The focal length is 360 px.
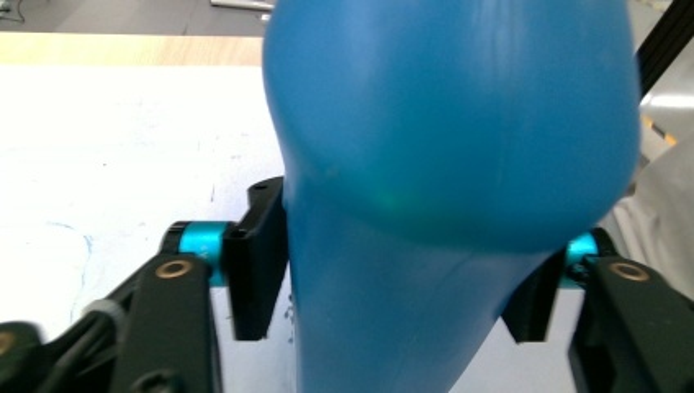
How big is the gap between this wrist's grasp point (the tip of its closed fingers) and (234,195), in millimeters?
152

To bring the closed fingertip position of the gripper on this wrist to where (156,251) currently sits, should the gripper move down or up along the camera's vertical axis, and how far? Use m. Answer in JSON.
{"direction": "down", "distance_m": 0.024}

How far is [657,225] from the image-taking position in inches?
14.97

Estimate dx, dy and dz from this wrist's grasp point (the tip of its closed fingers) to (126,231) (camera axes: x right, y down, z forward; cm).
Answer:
(-14.1, 1.3, 9.7)

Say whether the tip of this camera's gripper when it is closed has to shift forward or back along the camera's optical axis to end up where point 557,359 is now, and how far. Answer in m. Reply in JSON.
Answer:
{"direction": "forward", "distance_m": 0.071}

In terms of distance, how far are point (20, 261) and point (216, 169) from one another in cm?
11.8

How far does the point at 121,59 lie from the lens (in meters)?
0.372

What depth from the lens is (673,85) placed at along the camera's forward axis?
2.049m

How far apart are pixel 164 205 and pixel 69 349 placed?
18.7 centimetres

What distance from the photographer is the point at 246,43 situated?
0.420 metres

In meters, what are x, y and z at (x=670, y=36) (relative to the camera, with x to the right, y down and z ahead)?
(1.300, -0.643, 1.424)

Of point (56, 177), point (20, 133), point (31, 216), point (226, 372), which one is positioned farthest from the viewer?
point (20, 133)

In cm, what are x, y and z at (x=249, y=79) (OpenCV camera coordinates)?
(-9.5, -11.4, 34.6)

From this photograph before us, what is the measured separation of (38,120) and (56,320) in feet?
0.597

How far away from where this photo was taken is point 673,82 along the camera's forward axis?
6.795 ft

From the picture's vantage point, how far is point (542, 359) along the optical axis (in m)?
0.184

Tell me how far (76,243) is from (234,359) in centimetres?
11.9

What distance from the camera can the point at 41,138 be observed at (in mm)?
258

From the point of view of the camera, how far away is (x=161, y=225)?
0.710 feet

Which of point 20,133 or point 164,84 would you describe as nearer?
point 20,133

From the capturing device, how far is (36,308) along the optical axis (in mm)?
174

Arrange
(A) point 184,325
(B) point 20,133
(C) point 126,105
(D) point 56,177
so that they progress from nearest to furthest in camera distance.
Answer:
(A) point 184,325
(D) point 56,177
(B) point 20,133
(C) point 126,105

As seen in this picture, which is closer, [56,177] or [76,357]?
[76,357]

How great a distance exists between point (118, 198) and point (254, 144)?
100 mm

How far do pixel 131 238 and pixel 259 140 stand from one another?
11.8 centimetres

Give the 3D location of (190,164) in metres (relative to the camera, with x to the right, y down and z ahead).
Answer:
(-0.113, -0.023, 0.255)

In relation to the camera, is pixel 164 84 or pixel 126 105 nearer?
pixel 126 105
